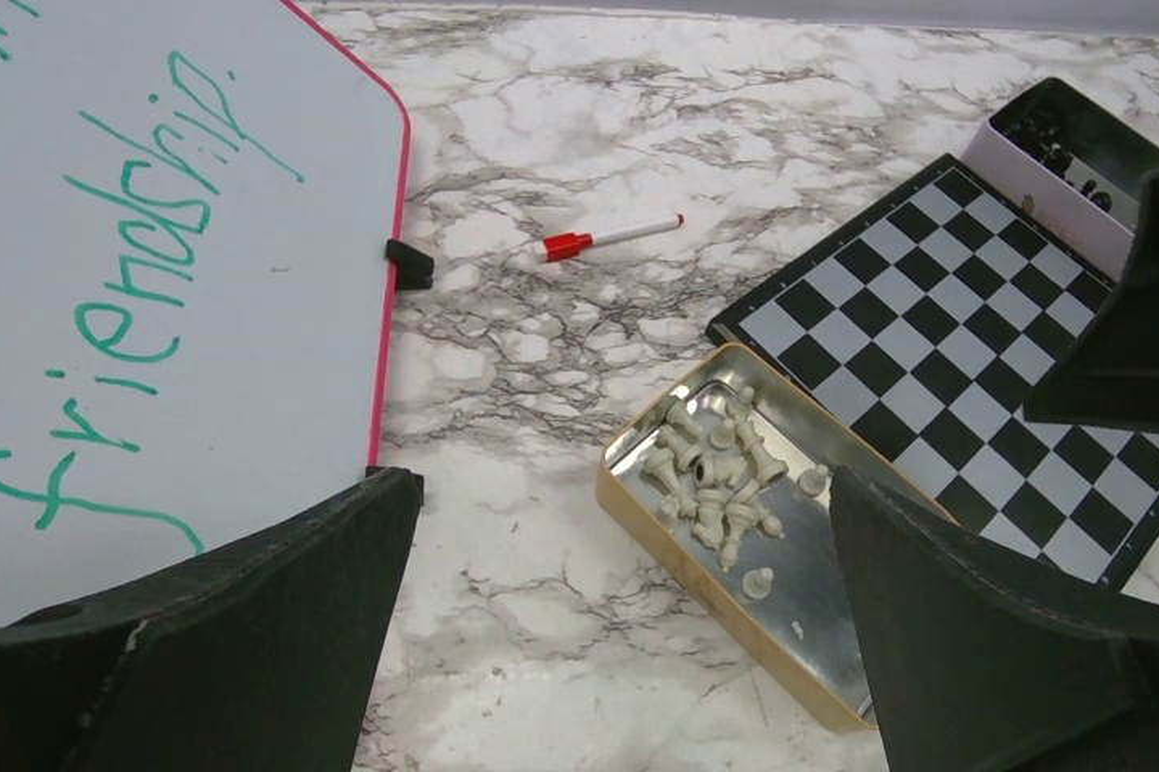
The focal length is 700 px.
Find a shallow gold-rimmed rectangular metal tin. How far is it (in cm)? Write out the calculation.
Position in the image: (792, 626)
Edge pixels: (713, 614), (874, 452)
Span in the image = √((874 − 713)² + (614 − 452)²) = 228 px
Actual span ≈ 12.8 cm
Distance from the camera = focal length × actual span ÷ span in the image = 700 × 12.8 ÷ 228 = 39.3 cm
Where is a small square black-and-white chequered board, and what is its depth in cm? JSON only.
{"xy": [921, 317], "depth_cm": 47.6}
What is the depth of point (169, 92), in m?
0.326
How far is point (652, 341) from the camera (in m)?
0.456
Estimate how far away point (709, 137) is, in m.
0.556
